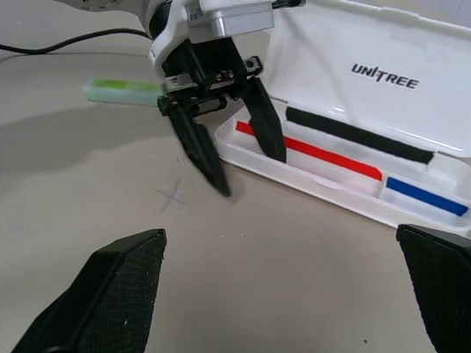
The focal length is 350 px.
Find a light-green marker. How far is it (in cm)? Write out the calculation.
Location: (121, 90)
Opposite edges: (122, 103), (123, 80)
Size in pixels = sqrt((123 - 122)**2 + (103 - 80)**2) = 23 px
Actual size ~ 2.3 cm
Depth = focal length * actual size / size in pixels = 350 * 2.3 / 23 = 35.0 cm
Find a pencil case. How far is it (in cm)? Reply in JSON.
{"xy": [392, 96], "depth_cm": 28.6}
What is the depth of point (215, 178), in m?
0.247
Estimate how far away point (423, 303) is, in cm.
8.7
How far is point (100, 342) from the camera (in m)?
0.063
